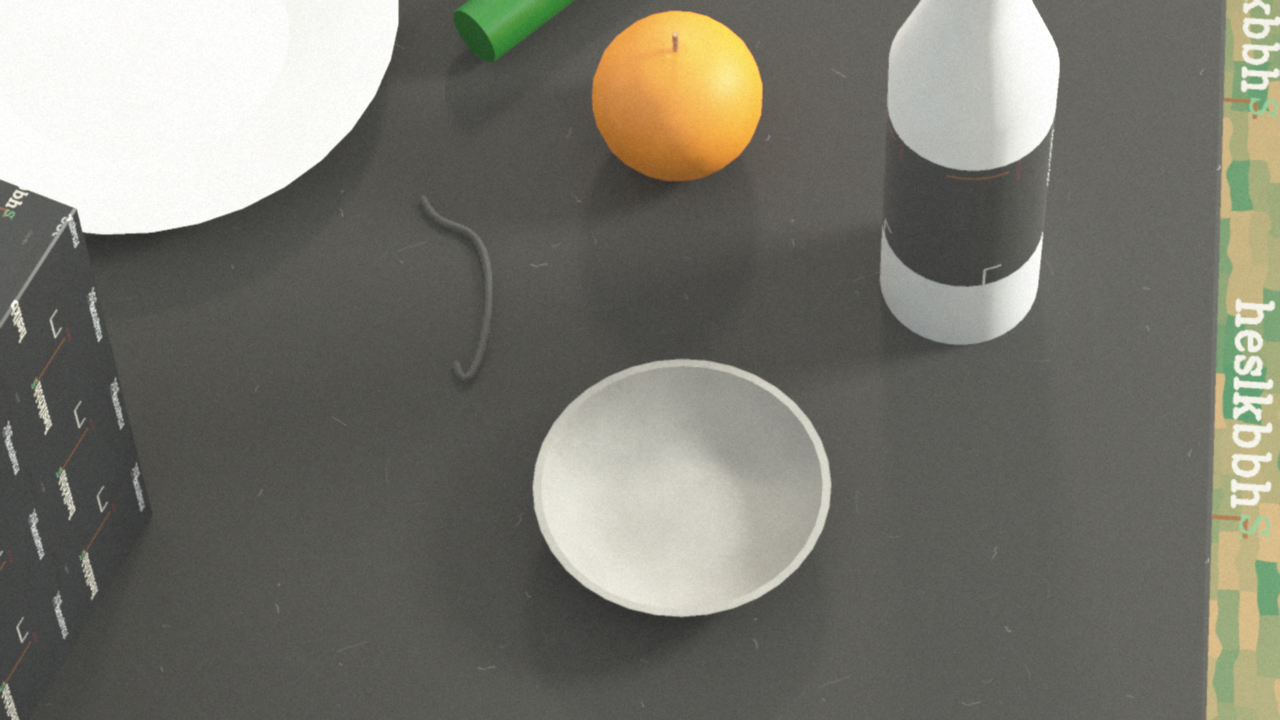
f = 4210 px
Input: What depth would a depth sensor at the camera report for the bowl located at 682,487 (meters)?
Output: 1.55
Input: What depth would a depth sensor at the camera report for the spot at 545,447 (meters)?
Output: 1.54
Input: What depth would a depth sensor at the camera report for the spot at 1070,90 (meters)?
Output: 1.65
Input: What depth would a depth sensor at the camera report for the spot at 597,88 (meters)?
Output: 1.60
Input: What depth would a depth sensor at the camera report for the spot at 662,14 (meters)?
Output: 1.61
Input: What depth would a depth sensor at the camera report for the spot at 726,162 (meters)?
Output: 1.61
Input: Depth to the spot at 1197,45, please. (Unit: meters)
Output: 1.66
